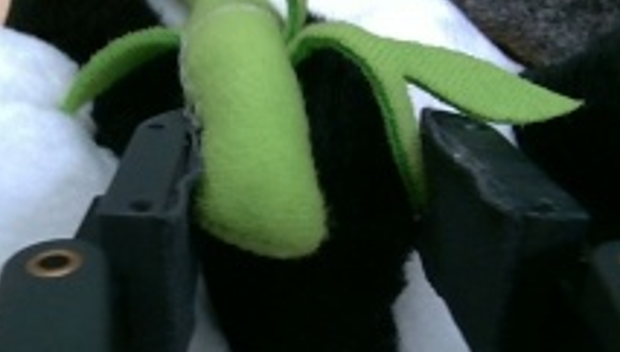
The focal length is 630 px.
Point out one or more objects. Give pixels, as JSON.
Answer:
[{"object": "green felt bamboo stalk", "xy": [248, 94]}]

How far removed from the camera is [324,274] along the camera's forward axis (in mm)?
113

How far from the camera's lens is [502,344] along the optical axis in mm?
78

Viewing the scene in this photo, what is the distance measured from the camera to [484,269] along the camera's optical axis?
0.080 m

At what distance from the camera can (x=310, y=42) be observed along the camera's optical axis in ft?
0.327

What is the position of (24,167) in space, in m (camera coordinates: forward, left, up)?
(0.094, 0.044, 0.001)

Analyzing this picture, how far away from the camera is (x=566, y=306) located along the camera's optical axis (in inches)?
2.96

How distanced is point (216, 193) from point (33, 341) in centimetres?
3.2

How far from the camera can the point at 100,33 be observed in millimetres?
128

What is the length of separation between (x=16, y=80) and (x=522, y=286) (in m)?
0.086

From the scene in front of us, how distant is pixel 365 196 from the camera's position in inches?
4.03

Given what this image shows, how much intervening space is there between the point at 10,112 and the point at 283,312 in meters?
0.059

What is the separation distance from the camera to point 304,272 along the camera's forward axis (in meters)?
0.114

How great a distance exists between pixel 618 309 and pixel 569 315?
1.1 cm

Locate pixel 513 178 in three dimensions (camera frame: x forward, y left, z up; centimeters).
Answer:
(8.1, -2.5, 0.0)
